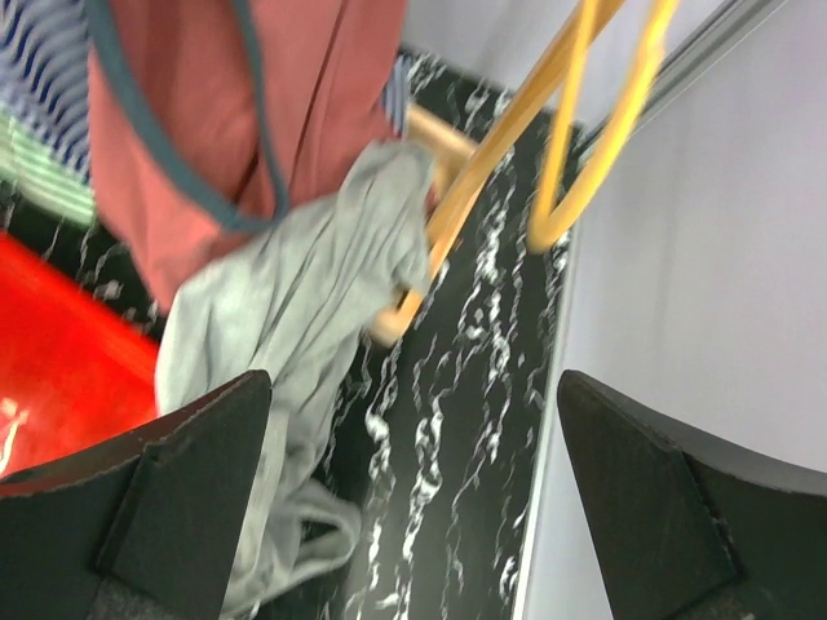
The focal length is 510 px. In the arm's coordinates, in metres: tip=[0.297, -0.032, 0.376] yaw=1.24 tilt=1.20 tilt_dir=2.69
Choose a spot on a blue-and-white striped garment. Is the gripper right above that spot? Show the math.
Blue-and-white striped garment: at (44, 44)
Going straight down, the gripper lands at: (307, 444)
Error right in the picture ≈ -0.162 m
Error up in the picture ≈ 0.178 m
Picture right, in the arm's axes = (cos(yaw), sin(yaw)) = (cos(1.24), sin(1.24)) = (0.325, 0.946)
Picture up, in the arm's axes = (-sin(yaw), cos(yaw)) = (-0.946, 0.325)
Move = error right × picture right + error up × picture up = -0.162 × (0.325, 0.946) + 0.178 × (-0.946, 0.325) = (-0.221, -0.095) m
Target = tip + move = (0.297, -0.032) + (-0.221, -0.095) = (0.076, -0.127) m
Length of the move = √((-0.221)² + (-0.095)²) = 0.241 m
Lined up (within 0.02 m)? 0.241 ≥ 0.02, so no
